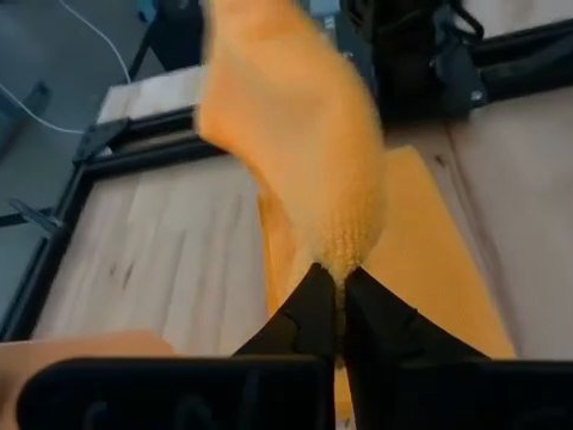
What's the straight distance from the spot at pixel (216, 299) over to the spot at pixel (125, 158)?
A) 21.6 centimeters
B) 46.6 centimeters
A) 21.6 centimeters
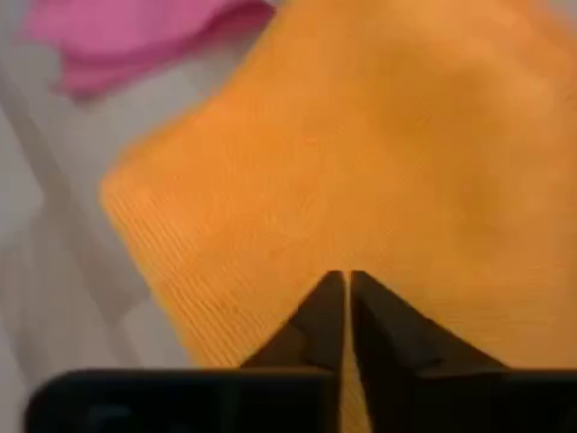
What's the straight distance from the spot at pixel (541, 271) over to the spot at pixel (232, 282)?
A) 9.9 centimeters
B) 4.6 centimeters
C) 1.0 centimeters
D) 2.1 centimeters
A) 9.9 centimeters
